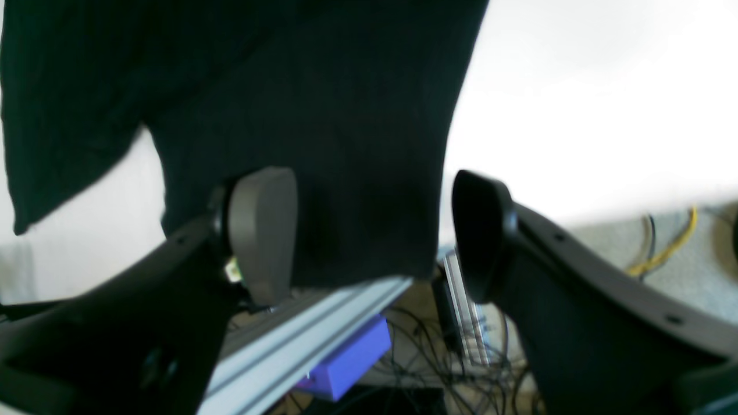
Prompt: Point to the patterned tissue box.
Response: Not found

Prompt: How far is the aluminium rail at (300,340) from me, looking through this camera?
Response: 0.315 m

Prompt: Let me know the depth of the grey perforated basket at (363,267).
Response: Not in the image

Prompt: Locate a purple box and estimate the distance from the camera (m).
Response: (353,357), 0.355 m

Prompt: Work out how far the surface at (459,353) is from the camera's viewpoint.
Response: 0.891 m

